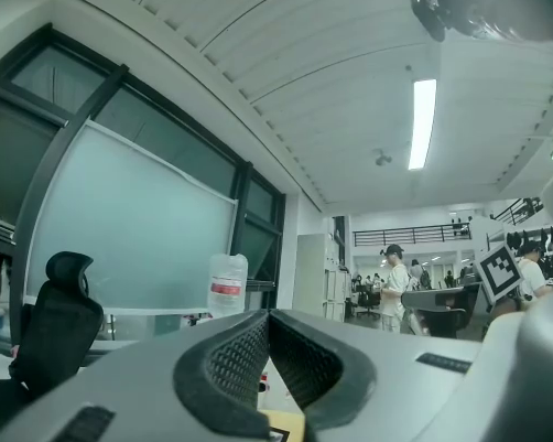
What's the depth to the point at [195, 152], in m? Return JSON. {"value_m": 1.56}
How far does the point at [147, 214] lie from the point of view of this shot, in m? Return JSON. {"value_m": 1.06}
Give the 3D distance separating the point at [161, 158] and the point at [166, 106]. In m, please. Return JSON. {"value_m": 0.51}
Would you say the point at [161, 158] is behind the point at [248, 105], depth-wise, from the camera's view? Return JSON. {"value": false}
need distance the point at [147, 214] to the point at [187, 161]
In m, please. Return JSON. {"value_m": 0.69}
